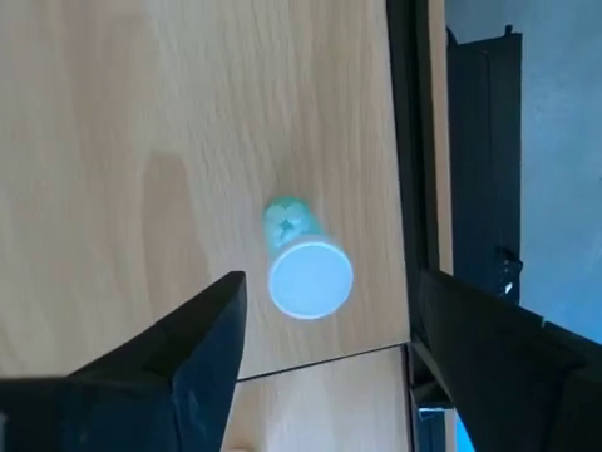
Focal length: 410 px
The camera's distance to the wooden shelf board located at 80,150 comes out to 16 cm.
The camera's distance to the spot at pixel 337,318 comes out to 20 cm.
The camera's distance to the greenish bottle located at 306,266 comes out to 12 cm.
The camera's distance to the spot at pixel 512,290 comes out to 60 cm.
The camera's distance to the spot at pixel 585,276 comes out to 137 cm.
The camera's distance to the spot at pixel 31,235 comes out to 16 cm.
